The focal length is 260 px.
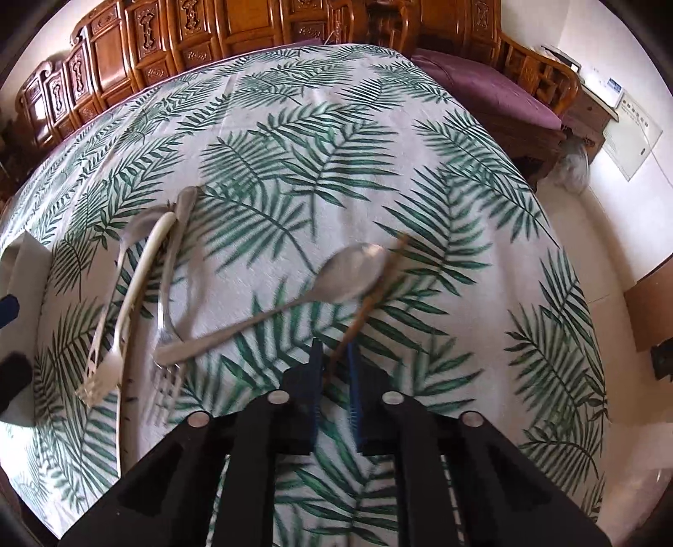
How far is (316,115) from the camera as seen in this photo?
223 mm

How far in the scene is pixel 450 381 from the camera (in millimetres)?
121

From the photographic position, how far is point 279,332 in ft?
0.438

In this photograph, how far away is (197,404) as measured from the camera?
0.116 metres

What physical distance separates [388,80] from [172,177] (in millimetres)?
302

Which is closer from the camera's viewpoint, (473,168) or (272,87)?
(473,168)

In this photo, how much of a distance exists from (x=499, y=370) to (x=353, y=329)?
0.295 ft

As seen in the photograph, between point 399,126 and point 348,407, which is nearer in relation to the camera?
point 348,407

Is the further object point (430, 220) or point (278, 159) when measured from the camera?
point (278, 159)

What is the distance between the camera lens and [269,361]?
0.127 m

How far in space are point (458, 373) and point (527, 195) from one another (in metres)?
0.181

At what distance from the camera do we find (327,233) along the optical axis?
0.523 ft

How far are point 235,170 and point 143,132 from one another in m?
0.228

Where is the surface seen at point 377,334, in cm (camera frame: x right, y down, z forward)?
(2.2, 2.6, 13.3)

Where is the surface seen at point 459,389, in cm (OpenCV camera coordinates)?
(6.7, 5.6, 11.9)

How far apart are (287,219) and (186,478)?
0.152 meters

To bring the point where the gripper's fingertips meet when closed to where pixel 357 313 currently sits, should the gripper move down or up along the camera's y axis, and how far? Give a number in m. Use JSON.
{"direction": "up", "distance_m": 0.021}

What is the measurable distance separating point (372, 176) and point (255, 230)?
94 mm

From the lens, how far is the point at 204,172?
0.623 ft

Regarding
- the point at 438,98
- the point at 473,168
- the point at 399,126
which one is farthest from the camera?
the point at 438,98

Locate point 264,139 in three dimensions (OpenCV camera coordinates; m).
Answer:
(-0.064, -0.132, 0.205)

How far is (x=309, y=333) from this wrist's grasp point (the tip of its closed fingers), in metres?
0.018

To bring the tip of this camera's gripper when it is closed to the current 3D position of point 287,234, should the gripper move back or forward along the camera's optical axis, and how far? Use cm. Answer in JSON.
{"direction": "forward", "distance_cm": 3.0}

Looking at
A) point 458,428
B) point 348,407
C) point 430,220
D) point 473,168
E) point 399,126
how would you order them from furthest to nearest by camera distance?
point 399,126
point 473,168
point 430,220
point 348,407
point 458,428

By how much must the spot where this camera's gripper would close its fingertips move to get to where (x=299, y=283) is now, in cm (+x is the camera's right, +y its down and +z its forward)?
(-2.1, -3.7, 1.6)

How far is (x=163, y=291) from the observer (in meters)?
0.143

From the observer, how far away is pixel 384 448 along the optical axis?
2.58 inches
